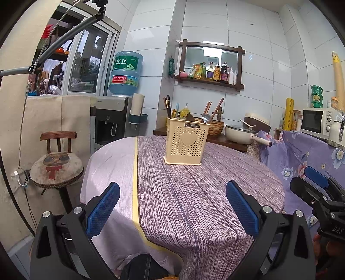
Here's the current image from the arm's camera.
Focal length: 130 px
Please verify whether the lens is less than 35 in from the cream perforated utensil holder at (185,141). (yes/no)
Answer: yes
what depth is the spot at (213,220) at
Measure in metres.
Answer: 0.212 m
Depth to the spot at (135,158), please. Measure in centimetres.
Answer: 46.1 cm
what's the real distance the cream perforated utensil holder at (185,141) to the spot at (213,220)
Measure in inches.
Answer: 10.8 in
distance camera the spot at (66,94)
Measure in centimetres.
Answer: 68.1 cm
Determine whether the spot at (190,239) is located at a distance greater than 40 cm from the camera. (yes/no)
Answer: no
